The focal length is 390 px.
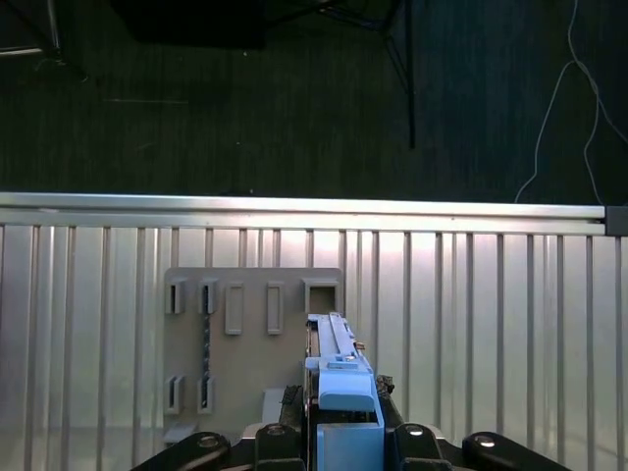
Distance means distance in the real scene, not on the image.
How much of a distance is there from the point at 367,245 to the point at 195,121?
985mm

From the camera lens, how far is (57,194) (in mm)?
445

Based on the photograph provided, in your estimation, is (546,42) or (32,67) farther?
(546,42)

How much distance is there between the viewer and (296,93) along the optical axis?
1.283 metres

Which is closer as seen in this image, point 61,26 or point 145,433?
point 145,433

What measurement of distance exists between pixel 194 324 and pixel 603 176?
1523 mm

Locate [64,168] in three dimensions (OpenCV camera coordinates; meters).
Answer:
(-0.790, -0.231, 1.225)

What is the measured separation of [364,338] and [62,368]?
351 millimetres

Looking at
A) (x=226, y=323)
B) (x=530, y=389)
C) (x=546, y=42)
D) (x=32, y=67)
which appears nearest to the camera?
(x=226, y=323)

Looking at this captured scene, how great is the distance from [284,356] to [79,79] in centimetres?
124.1

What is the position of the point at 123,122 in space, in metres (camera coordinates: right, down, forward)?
(-0.609, -0.382, 1.240)

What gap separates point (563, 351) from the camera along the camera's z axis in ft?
1.589

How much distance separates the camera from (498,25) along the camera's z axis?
4.436ft

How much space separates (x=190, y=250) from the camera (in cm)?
45.5

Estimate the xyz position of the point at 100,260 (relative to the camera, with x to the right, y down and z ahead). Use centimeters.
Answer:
(-24.5, 2.3, 44.7)

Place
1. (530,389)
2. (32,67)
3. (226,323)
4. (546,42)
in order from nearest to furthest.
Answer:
(226,323) → (530,389) → (32,67) → (546,42)

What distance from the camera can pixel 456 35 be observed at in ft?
4.384

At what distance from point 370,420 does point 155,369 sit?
1.278 feet

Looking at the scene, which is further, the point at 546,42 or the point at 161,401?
the point at 546,42

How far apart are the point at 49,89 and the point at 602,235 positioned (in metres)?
1.492

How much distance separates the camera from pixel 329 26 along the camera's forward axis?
1.295m

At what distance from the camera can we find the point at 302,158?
4.195 ft

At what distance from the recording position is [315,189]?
127.9 centimetres
